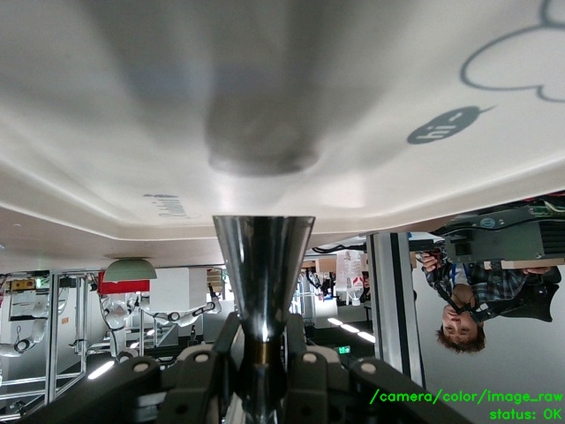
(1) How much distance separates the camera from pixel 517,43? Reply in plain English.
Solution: As far as I can tell, pixel 517,43 is 6.5 centimetres from the camera.
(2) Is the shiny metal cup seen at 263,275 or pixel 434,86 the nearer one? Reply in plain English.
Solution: Of the shiny metal cup seen at 263,275 and pixel 434,86, nearest the camera position is pixel 434,86.
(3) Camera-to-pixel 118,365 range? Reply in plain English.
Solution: From the viewpoint of this photo, pixel 118,365 is 11.3 centimetres away.
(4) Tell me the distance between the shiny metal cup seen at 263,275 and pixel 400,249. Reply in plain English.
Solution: Going straight from the shiny metal cup seen at 263,275 to pixel 400,249 covers 32.7 centimetres.
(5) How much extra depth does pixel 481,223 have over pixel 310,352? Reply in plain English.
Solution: The additional distance from the camera to pixel 481,223, beyond pixel 310,352, is 26.9 centimetres.
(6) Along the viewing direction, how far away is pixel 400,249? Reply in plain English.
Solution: Pixel 400,249 appears at a camera distance of 41.1 centimetres.
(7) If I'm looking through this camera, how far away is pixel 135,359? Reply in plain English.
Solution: Pixel 135,359 has a depth from the camera of 11.3 centimetres.
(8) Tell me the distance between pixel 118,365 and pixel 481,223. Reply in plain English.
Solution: The distance separating pixel 118,365 and pixel 481,223 is roughly 39.7 centimetres.
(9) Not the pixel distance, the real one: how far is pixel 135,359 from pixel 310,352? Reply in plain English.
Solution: The Euclidean distance from pixel 135,359 to pixel 310,352 measures 5.9 centimetres.
